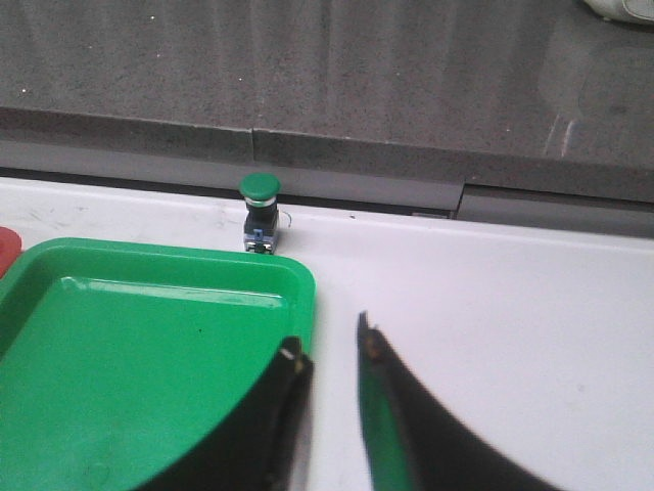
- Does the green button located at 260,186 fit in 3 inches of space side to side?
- Yep
